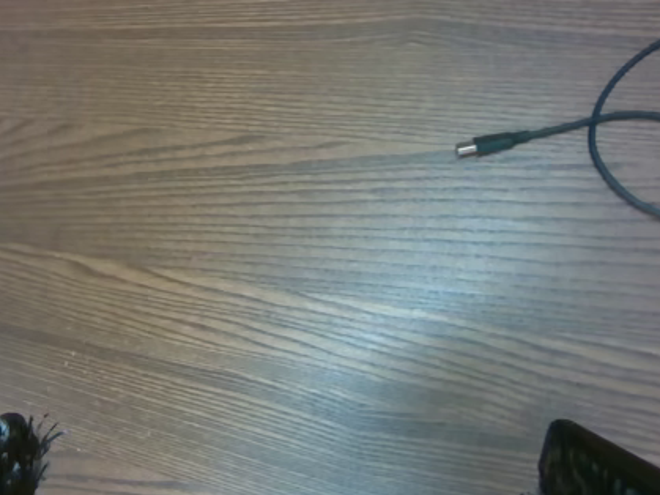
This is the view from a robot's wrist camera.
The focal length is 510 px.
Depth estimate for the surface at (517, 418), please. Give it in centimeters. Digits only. 34.9
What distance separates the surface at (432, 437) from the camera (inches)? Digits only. 14.1
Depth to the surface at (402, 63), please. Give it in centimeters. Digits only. 39.7
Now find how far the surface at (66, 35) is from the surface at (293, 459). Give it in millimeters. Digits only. 433
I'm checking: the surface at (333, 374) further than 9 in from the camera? Yep.
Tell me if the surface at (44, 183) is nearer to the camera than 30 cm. Nope.
